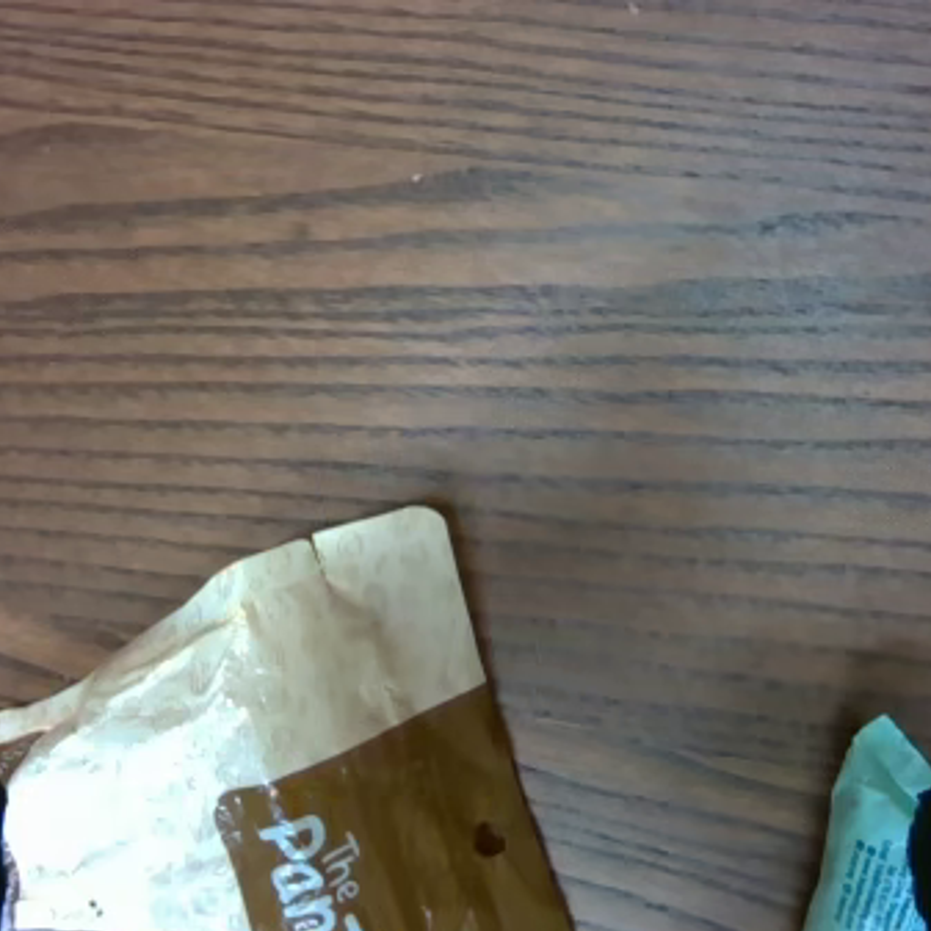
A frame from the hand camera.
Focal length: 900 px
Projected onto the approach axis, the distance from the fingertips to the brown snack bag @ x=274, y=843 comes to 6.3 centimetres.
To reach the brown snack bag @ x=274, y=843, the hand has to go left.
